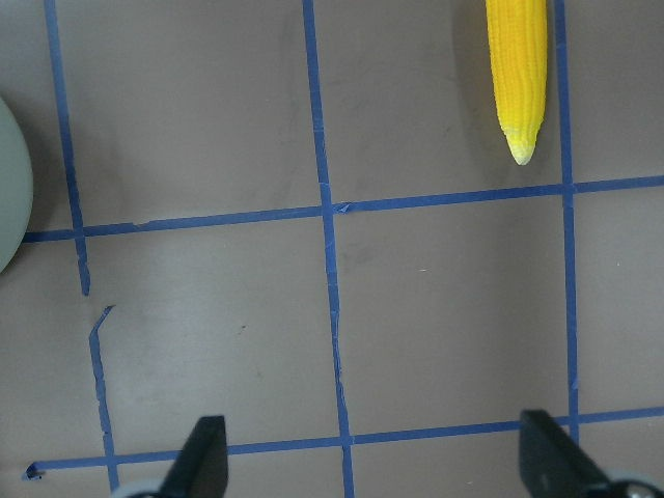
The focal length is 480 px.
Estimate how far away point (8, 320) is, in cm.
48.4
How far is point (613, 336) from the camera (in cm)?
49.1
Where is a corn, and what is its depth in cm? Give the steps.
Pixel: (515, 21)
Edge pixels: (493, 82), (545, 82)
Size in the image = 545 - 493 = 52 px
Real size ≈ 4.4 cm
Depth = focal length × real size / size in the image = 480 × 4.4 / 52 = 40.6 cm
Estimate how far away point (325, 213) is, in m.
0.473
